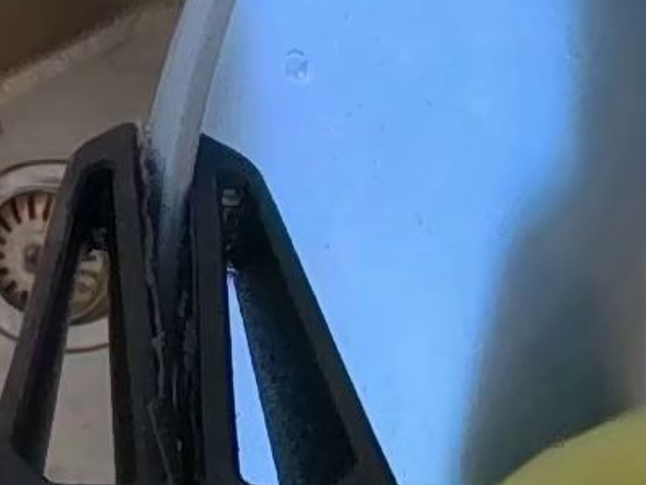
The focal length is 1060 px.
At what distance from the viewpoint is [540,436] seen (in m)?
0.214

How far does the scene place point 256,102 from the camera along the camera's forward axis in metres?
0.151

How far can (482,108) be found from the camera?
0.628 ft

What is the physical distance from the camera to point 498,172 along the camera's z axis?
0.197 meters

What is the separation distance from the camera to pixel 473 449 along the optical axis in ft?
0.662

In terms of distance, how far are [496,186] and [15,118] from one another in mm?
448

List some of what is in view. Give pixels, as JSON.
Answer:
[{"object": "round drain strainer", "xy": [20, 242]}]

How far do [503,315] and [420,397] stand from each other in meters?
0.024

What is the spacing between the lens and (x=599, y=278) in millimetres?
221

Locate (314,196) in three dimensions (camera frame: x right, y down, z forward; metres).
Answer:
(-0.002, -0.007, 0.165)

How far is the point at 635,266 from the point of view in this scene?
227 mm

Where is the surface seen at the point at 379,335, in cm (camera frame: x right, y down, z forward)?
(0.8, 1.5, 18.1)

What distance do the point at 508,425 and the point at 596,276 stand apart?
35 mm

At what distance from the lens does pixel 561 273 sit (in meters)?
0.214
